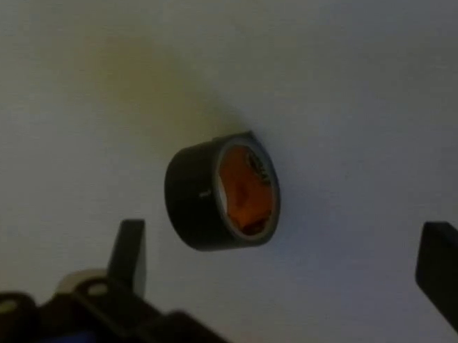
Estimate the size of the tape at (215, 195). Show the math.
Real size ~ 4.5 cm
Edge pixels: (215, 139), (228, 249)
Apparent size = sqrt((228 - 215)**2 + (249 - 139)**2) = 111 px
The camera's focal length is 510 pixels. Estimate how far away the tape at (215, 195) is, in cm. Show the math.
Depth = focal length * real size / apparent size = 510 * 4.5 / 111 = 20.7 cm
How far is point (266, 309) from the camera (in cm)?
26.3
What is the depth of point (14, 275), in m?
0.407
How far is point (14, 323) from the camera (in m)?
0.101
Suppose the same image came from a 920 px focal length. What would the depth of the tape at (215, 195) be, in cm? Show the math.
Depth = focal length * real size / apparent size = 920 * 4.5 / 111 = 37.3 cm
